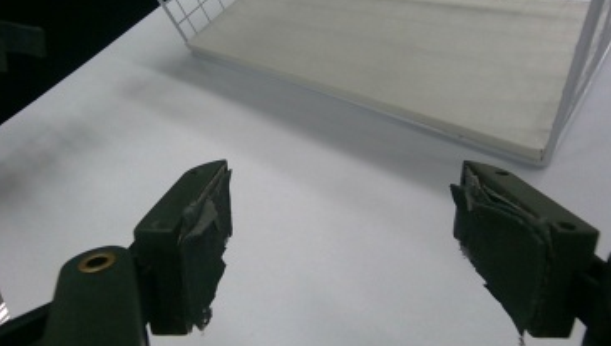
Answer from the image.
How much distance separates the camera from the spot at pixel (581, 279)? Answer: Roughly 6.8 cm
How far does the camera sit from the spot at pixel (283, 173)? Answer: Roughly 28.8 cm
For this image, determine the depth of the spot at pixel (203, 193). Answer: Roughly 8.5 cm
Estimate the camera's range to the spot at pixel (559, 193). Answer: Roughly 21.0 cm
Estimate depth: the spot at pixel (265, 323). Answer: Roughly 22.4 cm
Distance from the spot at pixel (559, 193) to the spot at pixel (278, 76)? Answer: Roughly 25.0 cm
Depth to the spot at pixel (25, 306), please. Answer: Roughly 28.9 cm
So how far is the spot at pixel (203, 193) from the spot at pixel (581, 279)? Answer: Roughly 8.0 cm
